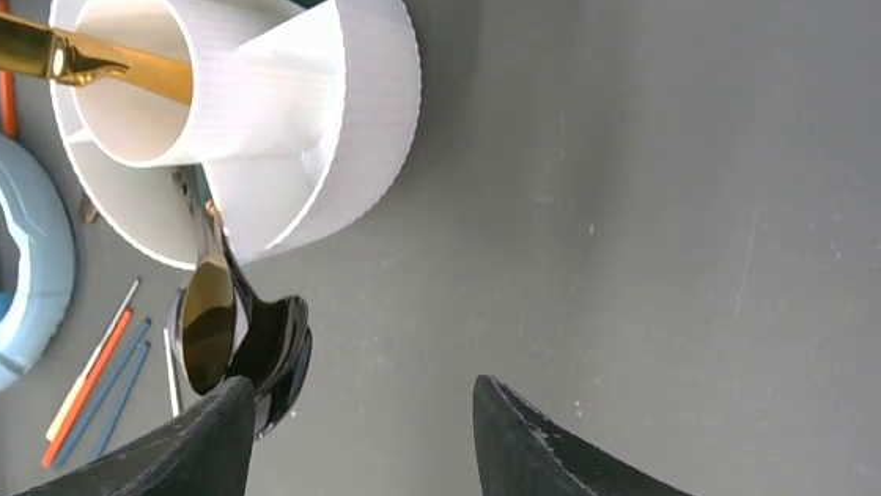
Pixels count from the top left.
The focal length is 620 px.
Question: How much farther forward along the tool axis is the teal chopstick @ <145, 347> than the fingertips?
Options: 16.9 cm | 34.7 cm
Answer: 16.9 cm

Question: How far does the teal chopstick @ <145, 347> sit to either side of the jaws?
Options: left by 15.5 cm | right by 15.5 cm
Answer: left by 15.5 cm

